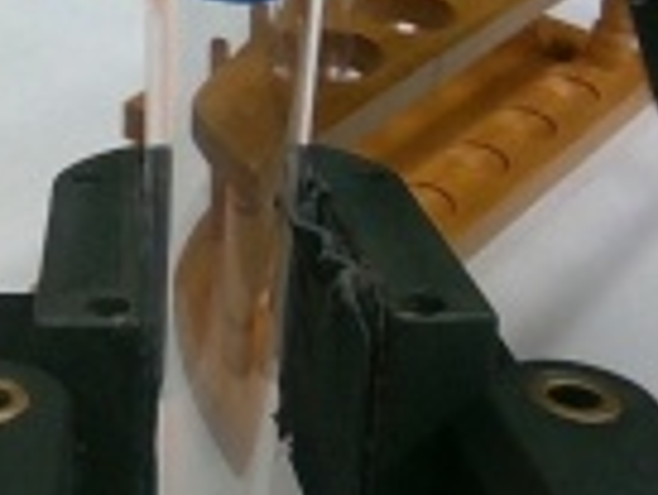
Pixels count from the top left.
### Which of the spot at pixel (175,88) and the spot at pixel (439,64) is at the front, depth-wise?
spot at pixel (175,88)

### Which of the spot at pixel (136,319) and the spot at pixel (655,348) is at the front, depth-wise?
spot at pixel (136,319)

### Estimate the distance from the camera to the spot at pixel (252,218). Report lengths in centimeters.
7.9

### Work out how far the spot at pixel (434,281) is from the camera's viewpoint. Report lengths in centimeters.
8.1

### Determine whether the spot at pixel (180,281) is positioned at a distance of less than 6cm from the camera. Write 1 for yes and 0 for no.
0

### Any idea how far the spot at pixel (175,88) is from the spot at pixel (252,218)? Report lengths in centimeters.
1.2

